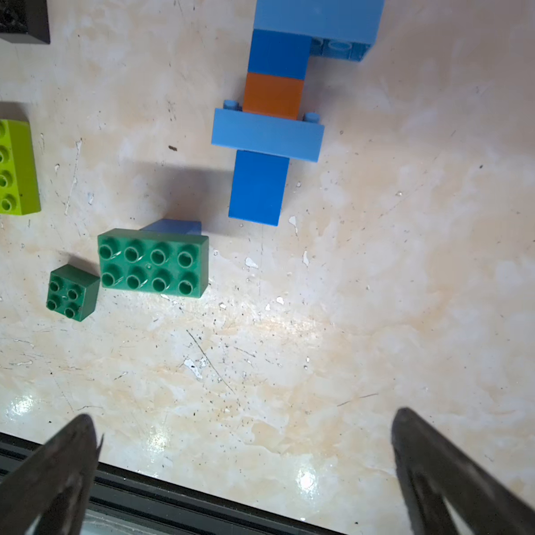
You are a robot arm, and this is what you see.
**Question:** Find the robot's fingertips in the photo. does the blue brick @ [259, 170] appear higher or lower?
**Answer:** Higher

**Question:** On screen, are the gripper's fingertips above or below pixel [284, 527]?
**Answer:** Above

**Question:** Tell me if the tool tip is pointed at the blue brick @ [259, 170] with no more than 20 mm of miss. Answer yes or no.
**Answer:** No

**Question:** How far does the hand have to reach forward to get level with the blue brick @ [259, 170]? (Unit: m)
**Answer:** 0.119 m

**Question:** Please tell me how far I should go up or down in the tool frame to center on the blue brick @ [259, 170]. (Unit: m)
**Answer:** 0.051 m up

